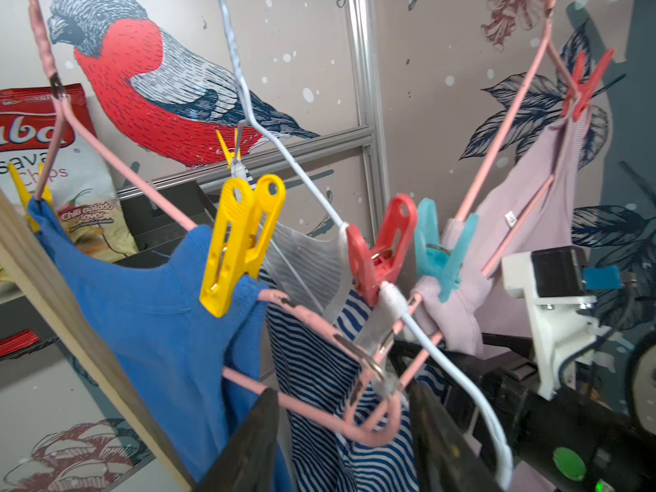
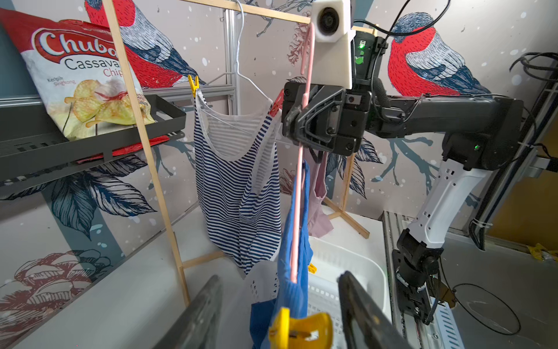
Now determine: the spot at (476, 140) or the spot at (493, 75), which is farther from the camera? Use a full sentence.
When the spot at (476, 140) and the spot at (493, 75) are compared by camera distance, the farther is the spot at (493, 75).

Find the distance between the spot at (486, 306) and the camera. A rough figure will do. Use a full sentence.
The distance from the camera to the spot at (486, 306) is 0.50 m.

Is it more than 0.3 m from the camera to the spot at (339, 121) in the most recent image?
No

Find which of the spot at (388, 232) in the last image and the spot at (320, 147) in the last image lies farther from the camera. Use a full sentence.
Comparing the spot at (388, 232) in the last image with the spot at (320, 147) in the last image, the object at greater depth is the spot at (388, 232) in the last image.

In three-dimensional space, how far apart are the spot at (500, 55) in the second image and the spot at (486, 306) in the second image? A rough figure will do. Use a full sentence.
The vector from the spot at (500, 55) in the second image to the spot at (486, 306) in the second image has a length of 0.63 m.

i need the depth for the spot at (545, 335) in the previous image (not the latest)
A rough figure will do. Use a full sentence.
The depth of the spot at (545, 335) in the previous image (not the latest) is 0.18 m.

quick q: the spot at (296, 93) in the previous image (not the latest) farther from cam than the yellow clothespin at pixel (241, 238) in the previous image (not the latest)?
Yes

